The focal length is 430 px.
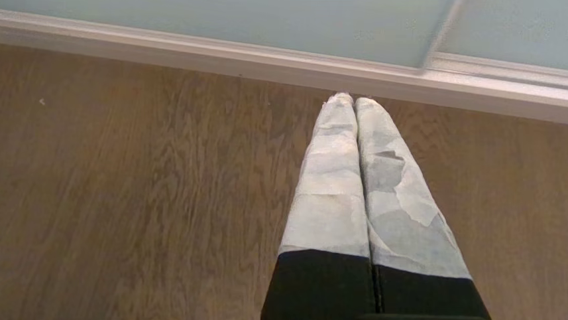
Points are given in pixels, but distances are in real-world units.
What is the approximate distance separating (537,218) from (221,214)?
1.796ft

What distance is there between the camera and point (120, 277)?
697mm

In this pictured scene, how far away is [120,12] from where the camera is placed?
2.417 ft

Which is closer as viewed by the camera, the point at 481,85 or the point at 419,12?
the point at 419,12

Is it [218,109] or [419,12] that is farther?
[218,109]

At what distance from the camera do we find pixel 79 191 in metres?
0.746

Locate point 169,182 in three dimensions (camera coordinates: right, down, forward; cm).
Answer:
(-19.6, 3.8, 75.2)

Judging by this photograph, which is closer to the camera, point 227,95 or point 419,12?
point 419,12

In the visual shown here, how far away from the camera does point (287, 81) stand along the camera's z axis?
32.05 inches

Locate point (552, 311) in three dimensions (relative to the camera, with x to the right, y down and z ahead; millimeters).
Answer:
(431, 244, 670)

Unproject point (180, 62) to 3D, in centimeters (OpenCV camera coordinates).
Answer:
(-19.6, -18.7, 81.8)

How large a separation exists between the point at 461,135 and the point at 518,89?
12.7cm

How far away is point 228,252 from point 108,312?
0.196 metres

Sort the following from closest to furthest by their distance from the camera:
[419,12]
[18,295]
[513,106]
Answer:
[419,12]
[18,295]
[513,106]

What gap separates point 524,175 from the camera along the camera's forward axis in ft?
2.470

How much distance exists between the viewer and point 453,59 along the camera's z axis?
0.687m

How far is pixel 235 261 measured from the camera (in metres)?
0.704

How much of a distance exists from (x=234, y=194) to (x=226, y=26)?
0.286 meters

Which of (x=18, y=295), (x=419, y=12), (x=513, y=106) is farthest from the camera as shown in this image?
(x=513, y=106)

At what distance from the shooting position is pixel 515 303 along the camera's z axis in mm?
675

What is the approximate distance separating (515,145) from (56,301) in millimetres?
822

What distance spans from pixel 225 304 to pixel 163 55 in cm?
45.8

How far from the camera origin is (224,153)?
77.0cm
